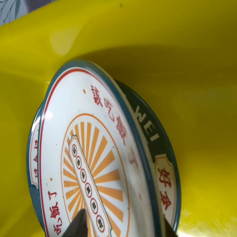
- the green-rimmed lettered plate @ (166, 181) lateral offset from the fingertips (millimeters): right: 36
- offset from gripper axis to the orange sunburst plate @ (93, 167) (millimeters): left: 21 / up: 2
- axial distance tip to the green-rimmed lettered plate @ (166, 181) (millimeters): 28
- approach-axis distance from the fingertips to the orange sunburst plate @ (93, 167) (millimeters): 42
